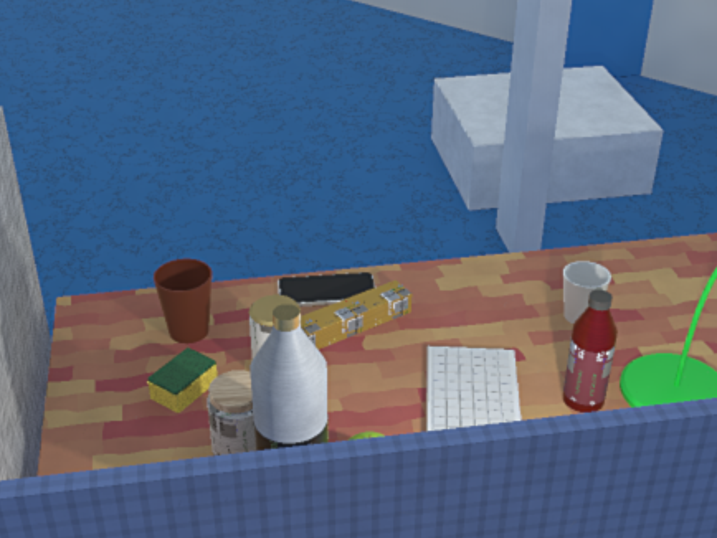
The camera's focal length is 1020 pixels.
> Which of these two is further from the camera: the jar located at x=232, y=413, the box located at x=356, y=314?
box
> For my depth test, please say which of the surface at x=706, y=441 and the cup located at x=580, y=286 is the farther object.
cup located at x=580, y=286
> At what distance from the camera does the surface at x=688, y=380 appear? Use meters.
1.49
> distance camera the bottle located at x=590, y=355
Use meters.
1.40
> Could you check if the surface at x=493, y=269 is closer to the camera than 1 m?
no
